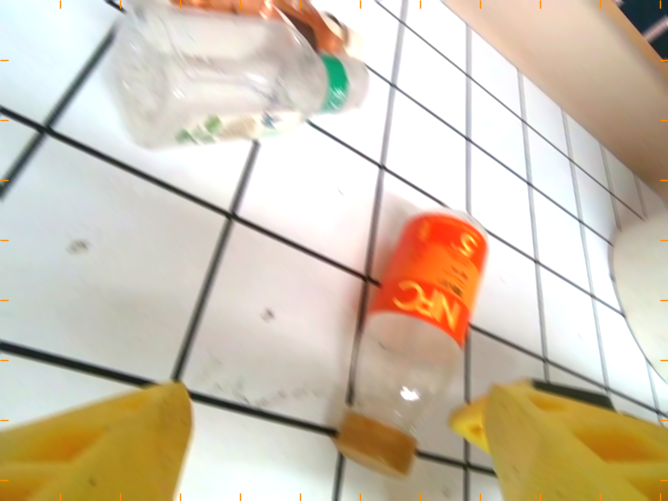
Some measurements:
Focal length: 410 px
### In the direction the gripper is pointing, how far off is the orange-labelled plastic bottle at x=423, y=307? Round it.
5 in

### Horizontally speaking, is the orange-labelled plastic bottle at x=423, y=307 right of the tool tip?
yes

